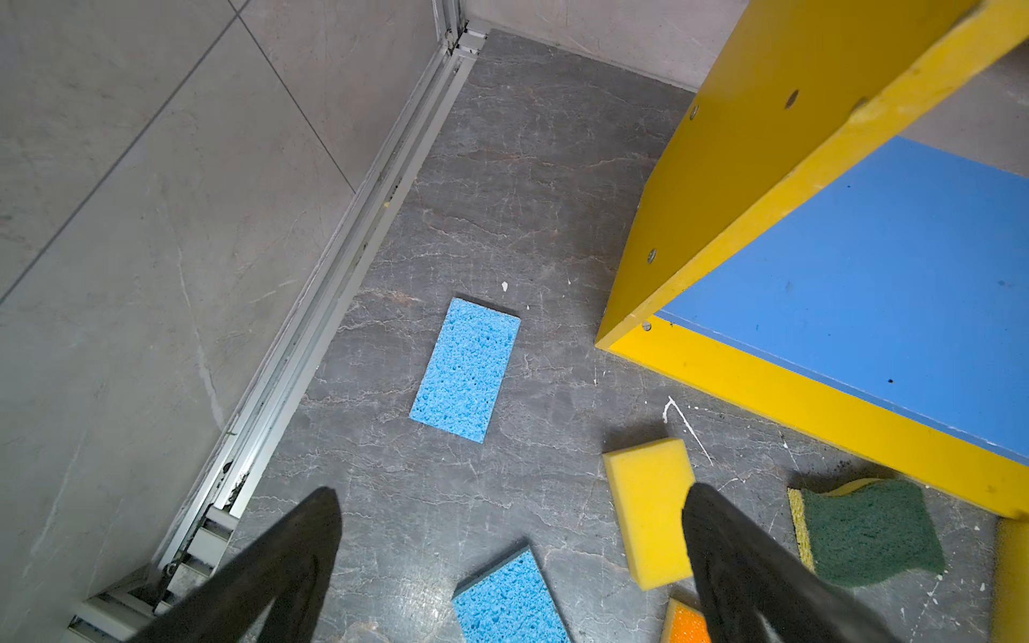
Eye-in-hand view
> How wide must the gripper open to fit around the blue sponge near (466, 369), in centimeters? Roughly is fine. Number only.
7
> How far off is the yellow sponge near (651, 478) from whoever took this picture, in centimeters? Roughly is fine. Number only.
32
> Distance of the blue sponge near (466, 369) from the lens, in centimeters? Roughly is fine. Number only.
36
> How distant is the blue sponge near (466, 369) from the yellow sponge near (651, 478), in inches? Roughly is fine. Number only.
8
